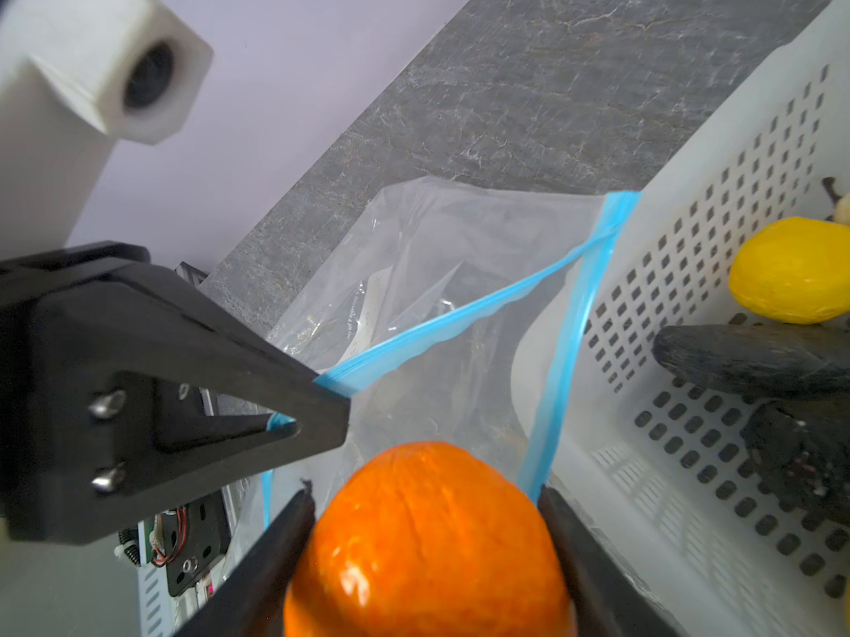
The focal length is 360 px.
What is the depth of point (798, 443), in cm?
14.7
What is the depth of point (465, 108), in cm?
41.1
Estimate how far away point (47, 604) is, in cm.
40.3
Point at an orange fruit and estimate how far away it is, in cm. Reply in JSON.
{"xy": [430, 556], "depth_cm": 6.3}
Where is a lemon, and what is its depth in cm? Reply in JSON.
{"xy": [809, 268], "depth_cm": 17.5}
